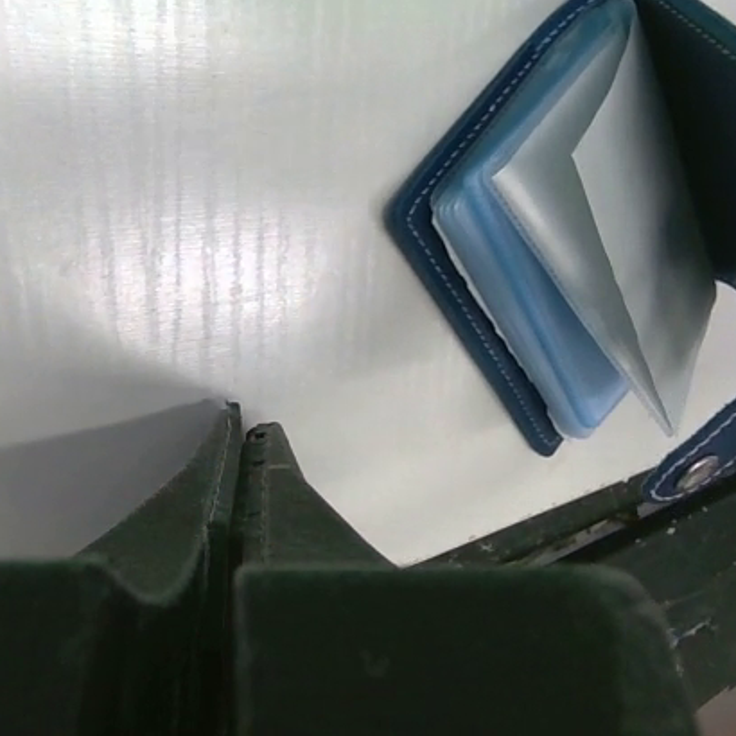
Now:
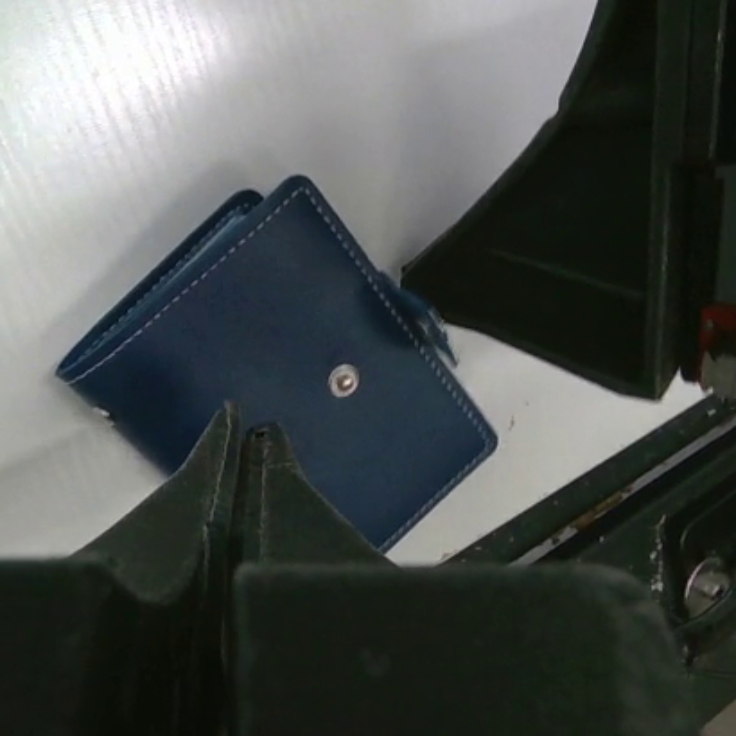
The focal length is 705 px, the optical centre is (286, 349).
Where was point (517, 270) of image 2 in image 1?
out of view
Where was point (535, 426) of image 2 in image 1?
out of view
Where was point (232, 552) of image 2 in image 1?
on the gripper
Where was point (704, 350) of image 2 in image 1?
moved
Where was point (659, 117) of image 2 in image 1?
out of view
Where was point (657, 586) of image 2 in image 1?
out of view
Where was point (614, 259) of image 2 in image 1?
out of view
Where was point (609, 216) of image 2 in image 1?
out of view
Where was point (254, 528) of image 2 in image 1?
on the gripper
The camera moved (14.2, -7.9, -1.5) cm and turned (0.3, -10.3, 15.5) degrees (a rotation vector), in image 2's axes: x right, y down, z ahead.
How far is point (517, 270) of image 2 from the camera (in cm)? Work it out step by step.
Match in image 1: out of view, so can't triangulate
Depth by eye ~ 17.3 cm
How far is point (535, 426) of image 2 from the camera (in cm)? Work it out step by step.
Match in image 1: out of view, so can't triangulate
Depth by eye ~ 25.7 cm
